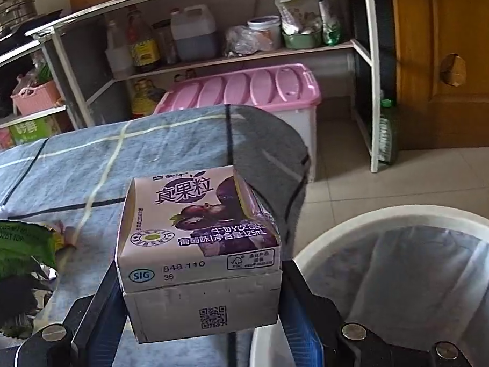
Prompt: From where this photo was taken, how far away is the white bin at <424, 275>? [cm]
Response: 24.3cm

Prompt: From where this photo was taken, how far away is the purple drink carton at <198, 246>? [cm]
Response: 9.6cm

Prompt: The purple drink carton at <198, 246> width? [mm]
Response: 49mm

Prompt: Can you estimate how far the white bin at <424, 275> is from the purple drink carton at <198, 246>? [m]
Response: 0.260m

